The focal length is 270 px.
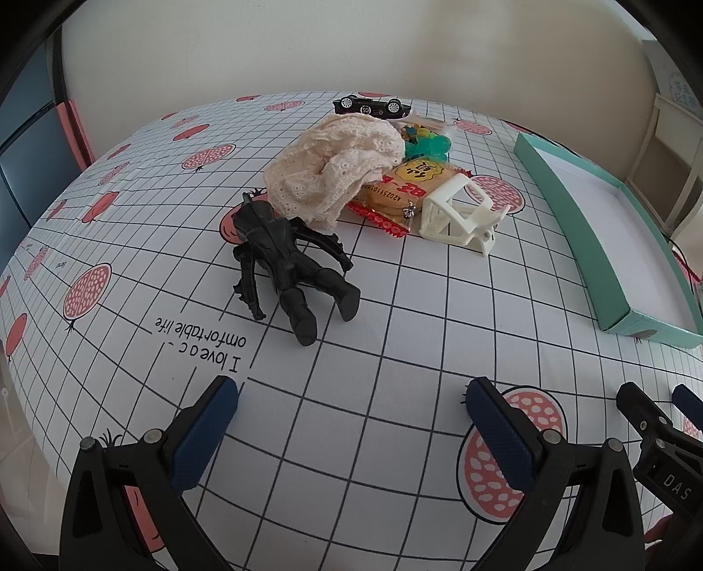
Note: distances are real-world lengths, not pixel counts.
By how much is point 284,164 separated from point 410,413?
0.182m

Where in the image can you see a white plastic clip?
(461,214)

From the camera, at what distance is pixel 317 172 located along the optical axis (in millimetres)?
171

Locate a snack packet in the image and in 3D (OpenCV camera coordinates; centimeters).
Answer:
(396, 197), at (2.9, -6.8, 16.3)

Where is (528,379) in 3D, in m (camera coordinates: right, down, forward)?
(0.098, 0.042, 0.122)

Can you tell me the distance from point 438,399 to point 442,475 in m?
0.037

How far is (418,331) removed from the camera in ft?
0.457

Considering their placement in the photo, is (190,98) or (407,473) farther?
(190,98)

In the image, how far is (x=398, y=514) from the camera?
0.088m

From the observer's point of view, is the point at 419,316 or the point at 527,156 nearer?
the point at 419,316

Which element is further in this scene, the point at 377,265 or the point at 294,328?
the point at 377,265

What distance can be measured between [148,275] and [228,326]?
96 millimetres

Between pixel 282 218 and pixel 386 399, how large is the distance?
11.2 centimetres

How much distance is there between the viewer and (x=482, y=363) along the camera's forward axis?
0.128 meters

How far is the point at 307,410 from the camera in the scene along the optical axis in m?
0.116

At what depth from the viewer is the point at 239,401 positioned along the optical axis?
0.384 ft

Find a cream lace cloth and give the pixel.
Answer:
(334, 166)

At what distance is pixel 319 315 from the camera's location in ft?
0.476

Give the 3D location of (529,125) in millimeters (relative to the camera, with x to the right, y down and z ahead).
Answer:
(444, -440, 452)

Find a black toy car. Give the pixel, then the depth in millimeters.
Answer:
(371, 106), 210 millimeters

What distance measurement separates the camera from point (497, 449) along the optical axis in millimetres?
78
